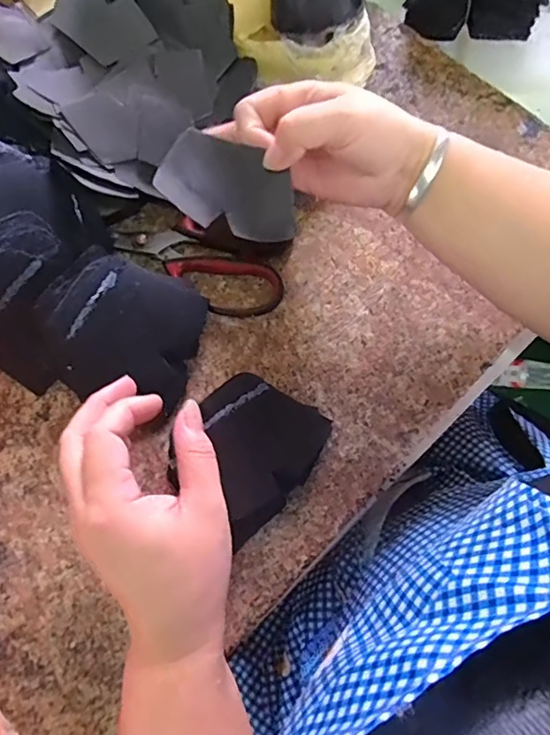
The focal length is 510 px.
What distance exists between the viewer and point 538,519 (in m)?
0.197

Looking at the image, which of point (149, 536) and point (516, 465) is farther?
point (516, 465)

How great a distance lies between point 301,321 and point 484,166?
0.528 ft

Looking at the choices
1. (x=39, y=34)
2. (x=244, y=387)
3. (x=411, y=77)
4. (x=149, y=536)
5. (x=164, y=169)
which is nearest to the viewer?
(x=149, y=536)

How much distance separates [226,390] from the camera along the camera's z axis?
363mm

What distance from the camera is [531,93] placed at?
0.471m

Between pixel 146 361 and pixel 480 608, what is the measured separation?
26.4cm

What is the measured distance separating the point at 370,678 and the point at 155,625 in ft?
0.346

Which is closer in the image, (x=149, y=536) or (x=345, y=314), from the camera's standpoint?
(x=149, y=536)

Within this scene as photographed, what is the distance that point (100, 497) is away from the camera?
238 millimetres

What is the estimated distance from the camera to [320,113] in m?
0.275

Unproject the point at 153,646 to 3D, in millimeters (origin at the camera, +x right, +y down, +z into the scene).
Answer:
(-58, 133, 243)

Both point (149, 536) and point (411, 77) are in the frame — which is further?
point (411, 77)

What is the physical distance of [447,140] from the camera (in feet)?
1.022

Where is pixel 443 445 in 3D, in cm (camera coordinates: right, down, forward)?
(15.5, 7.2, 47.0)

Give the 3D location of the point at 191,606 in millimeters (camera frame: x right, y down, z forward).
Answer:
(-38, 110, 235)

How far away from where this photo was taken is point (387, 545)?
0.391m

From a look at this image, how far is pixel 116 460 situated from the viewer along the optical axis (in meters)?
0.246

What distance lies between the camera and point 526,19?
431 millimetres

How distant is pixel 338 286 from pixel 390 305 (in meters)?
0.043

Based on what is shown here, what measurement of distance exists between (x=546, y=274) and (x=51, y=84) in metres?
0.373

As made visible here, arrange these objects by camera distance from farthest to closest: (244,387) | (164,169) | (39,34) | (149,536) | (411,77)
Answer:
(411,77)
(39,34)
(244,387)
(164,169)
(149,536)

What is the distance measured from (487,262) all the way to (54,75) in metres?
0.348
